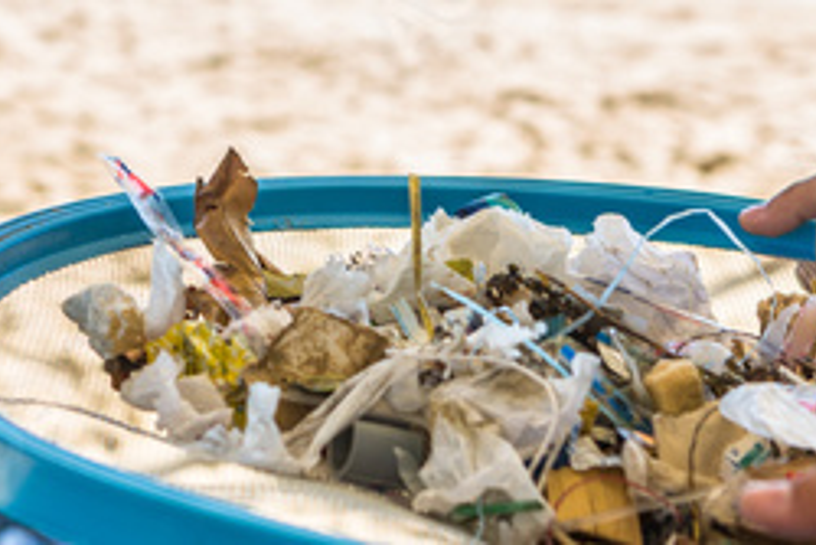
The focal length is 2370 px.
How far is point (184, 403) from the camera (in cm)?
79.3
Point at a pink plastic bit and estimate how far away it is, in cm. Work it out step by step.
Location: (174, 236)
Edges: (106, 158), (239, 318)
Apparent size = √((239 − 106)² + (318 − 158)²) = 208 px
True size ≈ 7.8 cm
Depth = focal length × true size / apparent size = 2370 × 7.8 / 208 = 88.9 cm
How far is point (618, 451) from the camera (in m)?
0.79
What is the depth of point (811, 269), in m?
0.99
